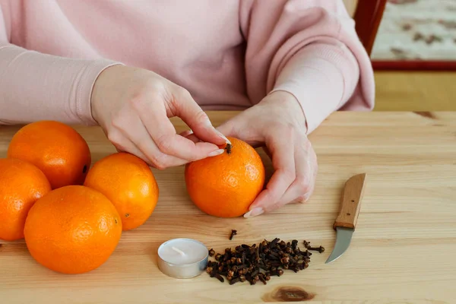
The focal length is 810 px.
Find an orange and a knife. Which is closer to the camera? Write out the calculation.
Orange: at (72, 229), depth ≈ 61.1 cm
Knife: at (347, 215), depth ≈ 70.7 cm
Compare the depths: 61.1 < 70.7
Closer: orange
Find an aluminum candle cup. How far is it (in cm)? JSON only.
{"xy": [182, 258], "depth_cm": 65.0}
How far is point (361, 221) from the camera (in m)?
0.716
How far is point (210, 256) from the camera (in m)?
0.664
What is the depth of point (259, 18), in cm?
96.2
